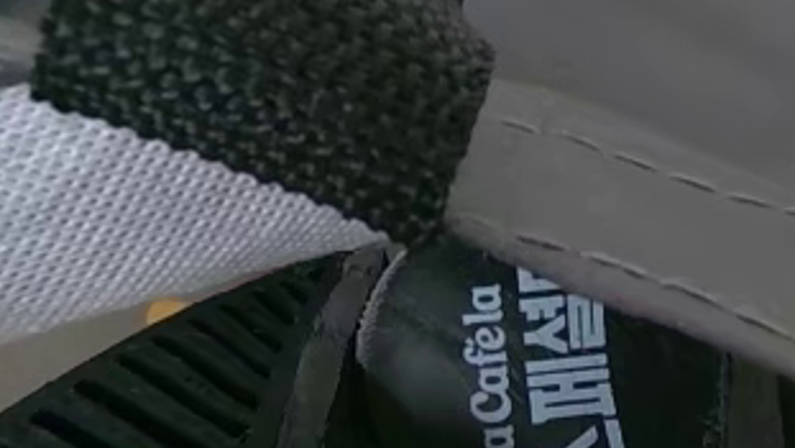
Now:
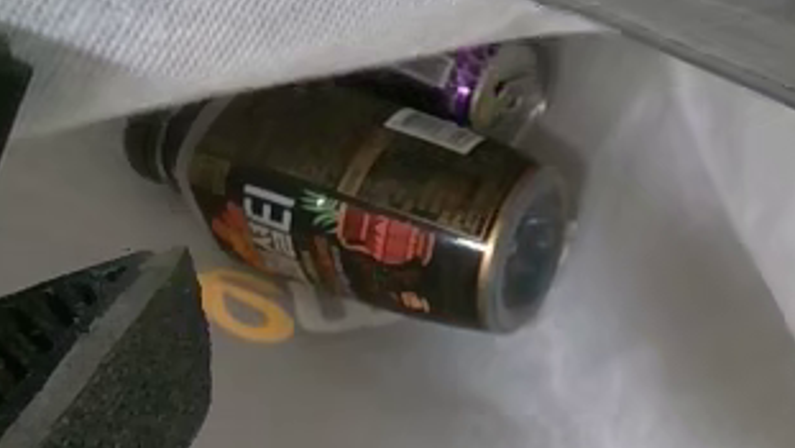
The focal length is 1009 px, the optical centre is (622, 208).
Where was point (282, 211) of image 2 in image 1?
hidden
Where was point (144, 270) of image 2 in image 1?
on the gripper
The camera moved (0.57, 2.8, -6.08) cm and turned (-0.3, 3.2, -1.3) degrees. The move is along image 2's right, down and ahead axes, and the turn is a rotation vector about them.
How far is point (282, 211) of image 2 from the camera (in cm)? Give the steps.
Same point in image 1: hidden, so can't triangulate
Depth ≈ 34.0 cm
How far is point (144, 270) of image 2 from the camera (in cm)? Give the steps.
Same point in image 1: it moves with the camera, so can't triangulate
Depth ≈ 10.5 cm
